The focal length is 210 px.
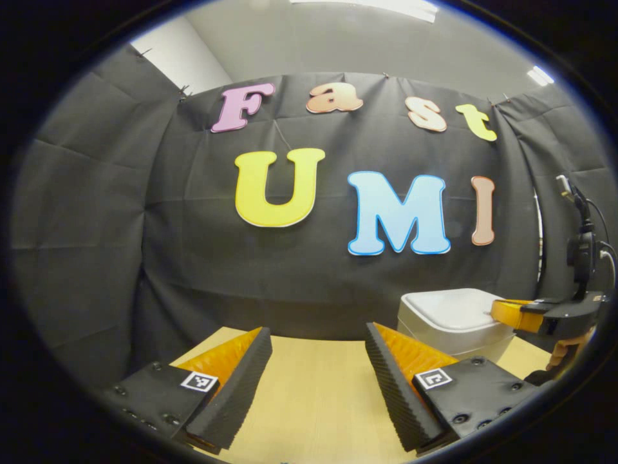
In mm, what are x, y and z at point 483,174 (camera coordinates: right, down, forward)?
(785, -309, 650)

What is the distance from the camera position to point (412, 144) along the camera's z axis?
0.69m

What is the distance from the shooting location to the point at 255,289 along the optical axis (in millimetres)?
738

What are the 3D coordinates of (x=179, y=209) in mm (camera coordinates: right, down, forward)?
(-575, -120, 785)

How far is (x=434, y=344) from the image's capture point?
0.23 meters

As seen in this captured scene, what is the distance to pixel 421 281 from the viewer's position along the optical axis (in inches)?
26.23

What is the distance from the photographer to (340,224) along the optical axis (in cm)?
71.2

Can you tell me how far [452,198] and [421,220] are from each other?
0.623 feet

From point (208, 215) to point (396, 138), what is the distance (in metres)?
0.84

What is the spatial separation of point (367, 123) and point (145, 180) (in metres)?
1.11

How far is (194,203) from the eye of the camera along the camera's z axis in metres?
0.78

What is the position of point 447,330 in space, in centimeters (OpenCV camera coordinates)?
(19.9, 16.0, 21.5)

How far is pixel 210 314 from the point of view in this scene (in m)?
0.76

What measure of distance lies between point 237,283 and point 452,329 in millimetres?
724

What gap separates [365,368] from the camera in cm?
48.4

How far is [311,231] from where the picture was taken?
28.40 inches

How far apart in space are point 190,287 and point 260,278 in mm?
354

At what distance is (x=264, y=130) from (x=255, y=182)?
0.28 m
